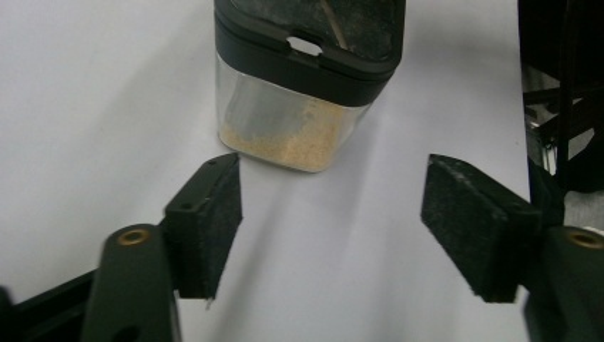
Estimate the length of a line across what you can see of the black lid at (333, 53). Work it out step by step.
Physical span ≈ 7.2 cm
Edge pixels: (218, 53), (401, 53)
Span in pixels = 401 - 218 = 183 px
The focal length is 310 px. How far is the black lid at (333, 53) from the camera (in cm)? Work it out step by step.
Depth = focal length * physical span / span in pixels = 310 * 7.2 / 183 = 12.2 cm
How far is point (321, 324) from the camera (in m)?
0.151
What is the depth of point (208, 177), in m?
0.086
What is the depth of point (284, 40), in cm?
11.3
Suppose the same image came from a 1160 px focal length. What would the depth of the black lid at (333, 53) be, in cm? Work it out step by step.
Depth = focal length * physical span / span in pixels = 1160 * 7.2 / 183 = 45.6 cm
